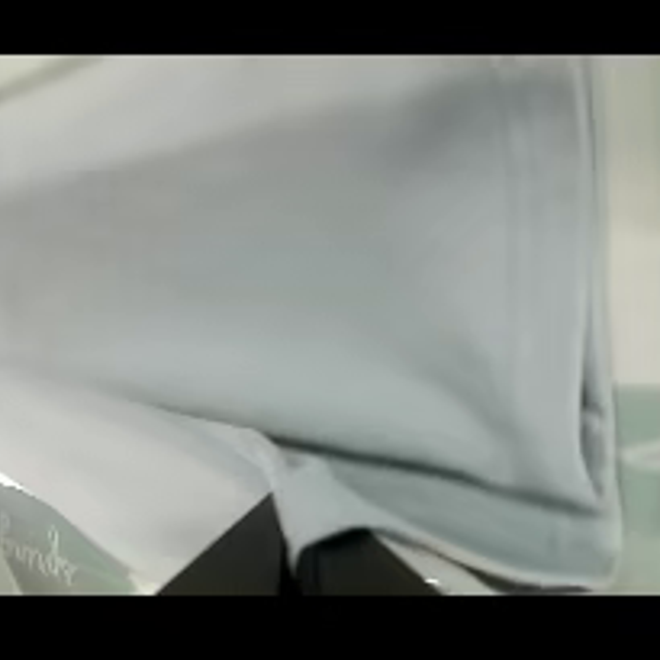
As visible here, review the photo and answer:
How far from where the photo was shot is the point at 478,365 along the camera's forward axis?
0.765 ft

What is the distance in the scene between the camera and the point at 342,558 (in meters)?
0.146

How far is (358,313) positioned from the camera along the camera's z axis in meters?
0.246

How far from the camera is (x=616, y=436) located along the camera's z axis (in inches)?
8.70

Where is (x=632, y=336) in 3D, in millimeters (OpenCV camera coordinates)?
(83, 2, 209)

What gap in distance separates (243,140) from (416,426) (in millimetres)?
110

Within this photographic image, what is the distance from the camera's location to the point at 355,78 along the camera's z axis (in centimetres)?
22.0

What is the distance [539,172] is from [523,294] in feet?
0.116

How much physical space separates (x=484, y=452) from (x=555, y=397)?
1.20 inches

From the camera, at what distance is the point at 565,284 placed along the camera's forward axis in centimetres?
21.5

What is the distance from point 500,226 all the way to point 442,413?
63 millimetres

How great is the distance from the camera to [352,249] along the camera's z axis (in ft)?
0.787

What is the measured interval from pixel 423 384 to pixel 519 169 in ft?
0.242

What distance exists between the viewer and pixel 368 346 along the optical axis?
24.7 centimetres

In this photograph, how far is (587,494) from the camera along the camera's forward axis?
23.1 cm

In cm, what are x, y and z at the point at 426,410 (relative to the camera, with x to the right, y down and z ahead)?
(3.2, 2.7, 24.5)

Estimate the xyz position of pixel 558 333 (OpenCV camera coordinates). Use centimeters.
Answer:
(6.6, 0.1, 21.9)
